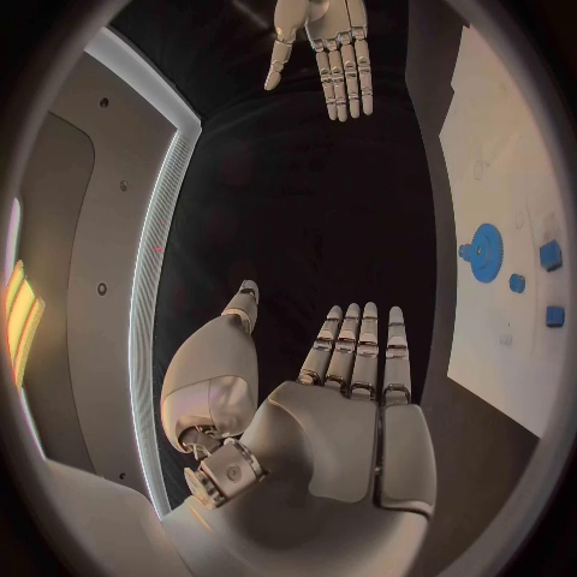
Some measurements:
- What's the camera depth reading for the spot at 340,241? Use a full sentence.
- The image puts the spot at 340,241 at a depth of 58.9 centimeters.
- What's the camera depth reading for the spot at 311,196? Use a full sentence.
- The image puts the spot at 311,196 at a depth of 67.1 centimeters.
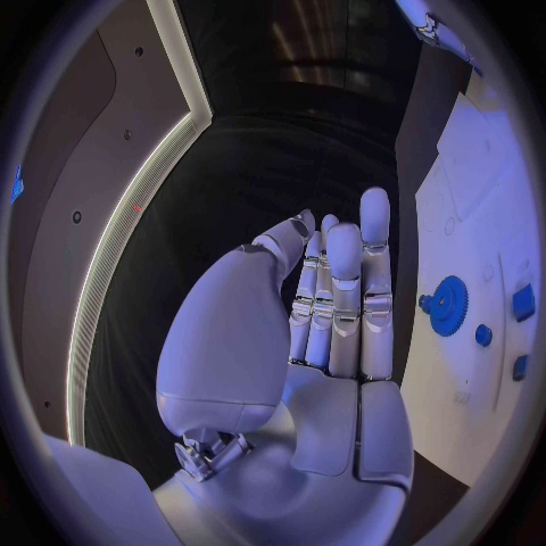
- What's the camera depth reading for the spot at 292,166? Use a full sentence.
- The image puts the spot at 292,166 at a depth of 78.8 centimeters.
- What's the camera depth reading for the spot at 201,228? Use a full sentence.
- The image puts the spot at 201,228 at a depth of 80.1 centimeters.
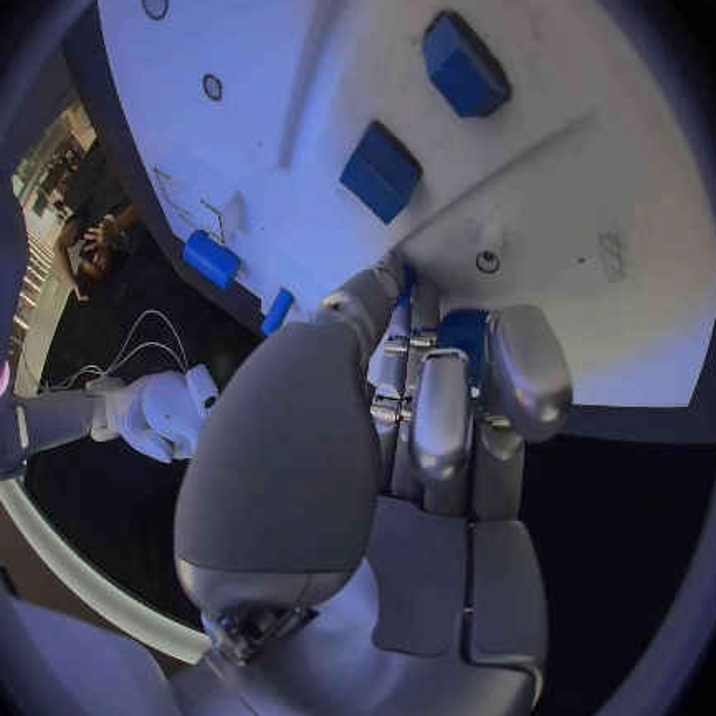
- What's the camera depth reading for the spot at 354,267? Use a full sentence.
- The image puts the spot at 354,267 at a depth of 14.1 centimeters.
- What's the camera depth reading for the spot at 179,253? Use a full sentence.
- The image puts the spot at 179,253 at a depth of 36.7 centimeters.
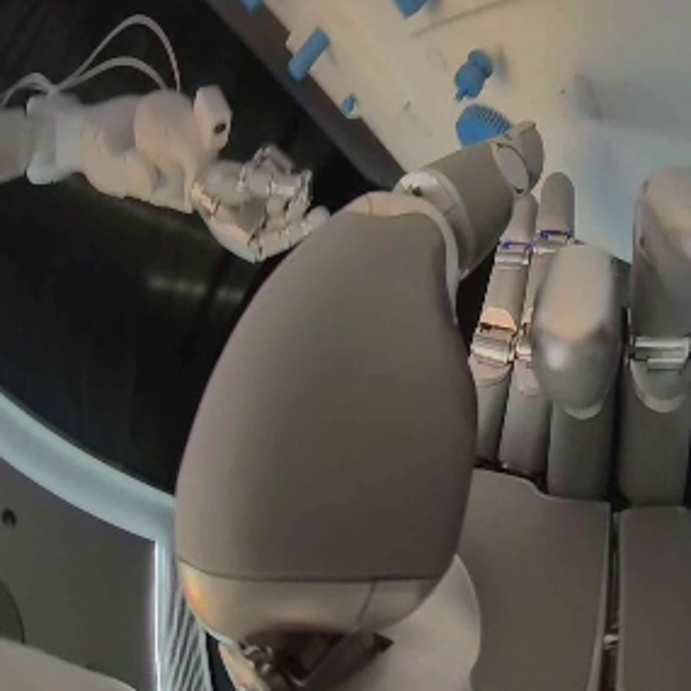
- What's the camera depth reading for the spot at 612,231? Use a full sentence.
- The image puts the spot at 612,231 at a depth of 15.6 centimeters.
- What's the camera depth reading for the spot at 602,107? Use a full sentence.
- The image puts the spot at 602,107 at a depth of 9.4 centimeters.
